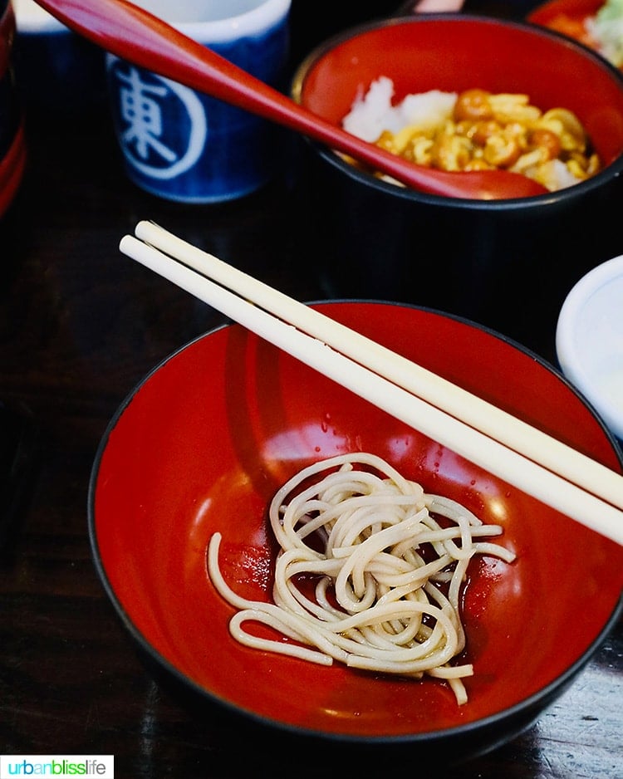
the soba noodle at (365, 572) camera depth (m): 0.279
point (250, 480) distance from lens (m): 0.298
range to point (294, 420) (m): 0.305
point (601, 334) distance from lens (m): 0.302
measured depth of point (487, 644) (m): 0.266
